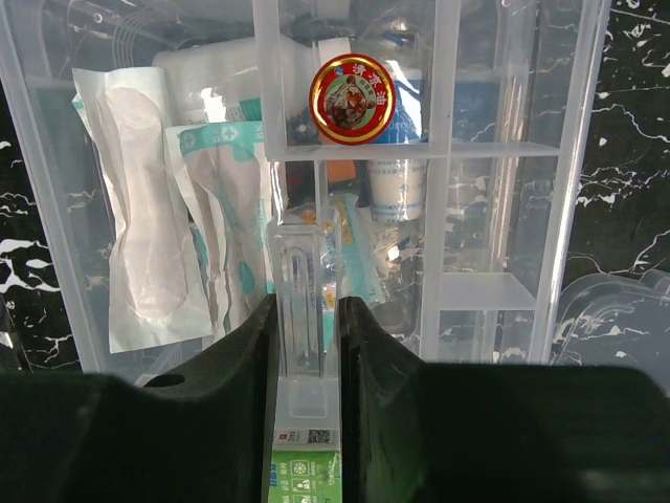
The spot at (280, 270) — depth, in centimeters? 13.5 centimeters
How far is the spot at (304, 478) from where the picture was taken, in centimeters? 15.6 centimeters
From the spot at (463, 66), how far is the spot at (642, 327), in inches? 8.7 inches
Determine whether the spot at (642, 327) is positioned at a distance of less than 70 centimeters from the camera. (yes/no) Yes
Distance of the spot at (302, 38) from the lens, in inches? 8.9 inches
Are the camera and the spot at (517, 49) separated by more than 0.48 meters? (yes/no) No
